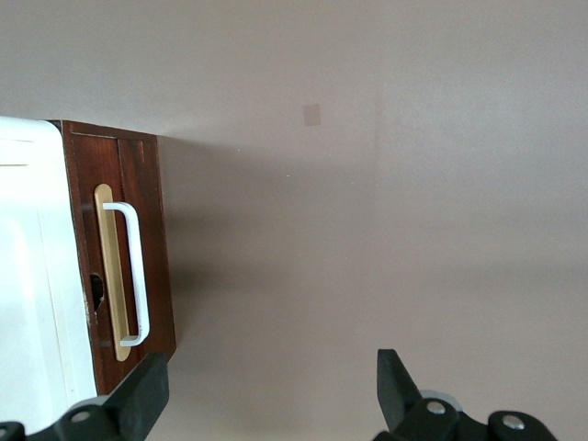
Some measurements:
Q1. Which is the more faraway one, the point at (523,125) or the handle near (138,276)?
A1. point at (523,125)

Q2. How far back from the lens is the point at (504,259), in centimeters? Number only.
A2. 53.6

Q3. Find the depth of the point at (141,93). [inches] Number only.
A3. 20.0

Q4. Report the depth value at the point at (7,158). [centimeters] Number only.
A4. 27.3

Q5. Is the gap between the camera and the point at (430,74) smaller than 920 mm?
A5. Yep.

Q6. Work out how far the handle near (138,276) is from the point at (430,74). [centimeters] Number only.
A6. 46.1

